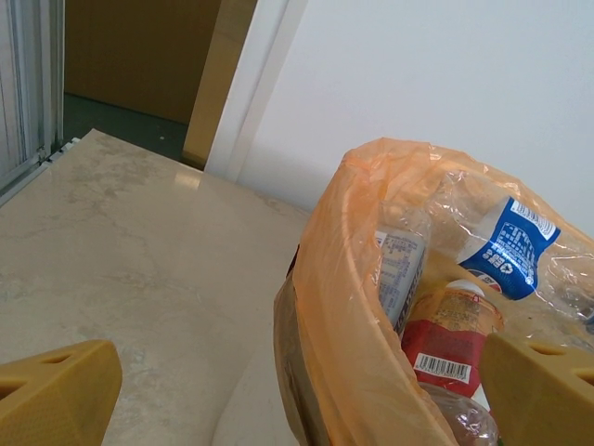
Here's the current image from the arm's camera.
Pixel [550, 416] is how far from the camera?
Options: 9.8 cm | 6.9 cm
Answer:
6.9 cm
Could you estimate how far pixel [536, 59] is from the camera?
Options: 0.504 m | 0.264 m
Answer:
0.504 m
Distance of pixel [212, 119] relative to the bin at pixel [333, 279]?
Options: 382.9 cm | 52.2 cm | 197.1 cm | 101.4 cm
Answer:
52.2 cm
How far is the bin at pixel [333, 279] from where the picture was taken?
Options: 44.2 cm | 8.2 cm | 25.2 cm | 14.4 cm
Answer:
14.4 cm
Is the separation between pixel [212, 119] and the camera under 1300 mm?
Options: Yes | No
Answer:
Yes
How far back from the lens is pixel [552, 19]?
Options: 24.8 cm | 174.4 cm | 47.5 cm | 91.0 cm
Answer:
47.5 cm
